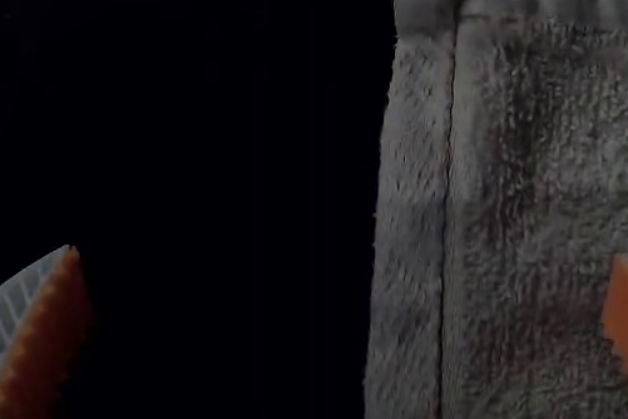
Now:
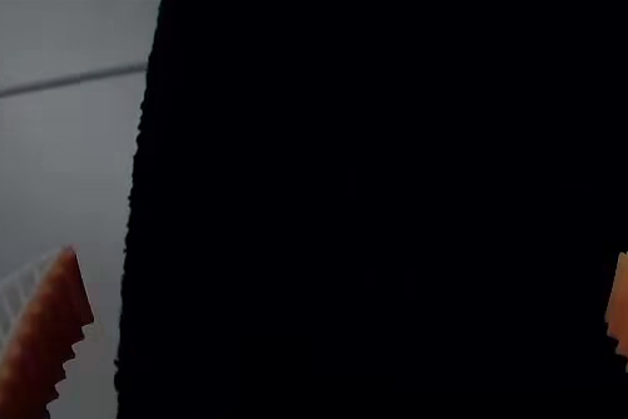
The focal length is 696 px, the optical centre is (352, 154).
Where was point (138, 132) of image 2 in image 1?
out of view
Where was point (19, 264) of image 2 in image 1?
out of view
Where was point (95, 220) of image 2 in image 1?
out of view
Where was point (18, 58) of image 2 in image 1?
out of view
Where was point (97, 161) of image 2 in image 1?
out of view
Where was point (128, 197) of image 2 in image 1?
out of view
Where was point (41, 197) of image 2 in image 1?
out of view
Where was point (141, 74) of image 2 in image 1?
out of view
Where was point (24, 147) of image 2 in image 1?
out of view
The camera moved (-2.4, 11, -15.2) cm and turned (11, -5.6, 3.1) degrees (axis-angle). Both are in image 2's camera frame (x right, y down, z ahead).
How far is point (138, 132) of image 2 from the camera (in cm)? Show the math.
Same point in image 1: out of view, so can't triangulate
Depth ≈ 28.0 cm
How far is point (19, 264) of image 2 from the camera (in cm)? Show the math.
Same point in image 1: out of view, so can't triangulate
Depth ≈ 26.6 cm
